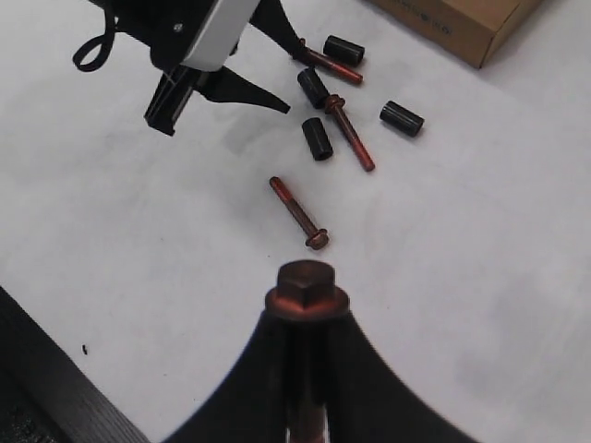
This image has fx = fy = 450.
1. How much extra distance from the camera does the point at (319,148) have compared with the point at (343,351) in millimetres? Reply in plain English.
Measured from the camera, the point at (319,148) sits behind the point at (343,351) by 286 millimeters.
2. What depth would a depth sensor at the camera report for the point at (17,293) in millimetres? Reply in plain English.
In this image, the depth of the point at (17,293) is roughly 388 millimeters.
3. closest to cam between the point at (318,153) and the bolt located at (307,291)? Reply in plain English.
Of the bolt located at (307,291) and the point at (318,153), the one nearer the lens is the bolt located at (307,291).
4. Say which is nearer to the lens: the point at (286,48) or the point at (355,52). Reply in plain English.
Between the point at (286,48) and the point at (355,52), the one that comes first in depth is the point at (286,48).
